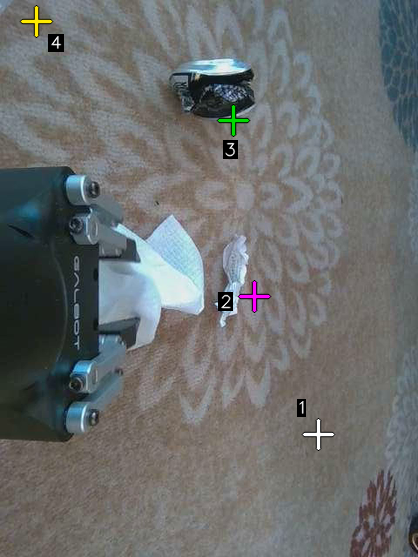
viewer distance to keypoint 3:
34cm
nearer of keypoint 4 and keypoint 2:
keypoint 4
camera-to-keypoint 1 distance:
48cm
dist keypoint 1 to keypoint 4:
54cm
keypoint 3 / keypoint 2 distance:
18cm
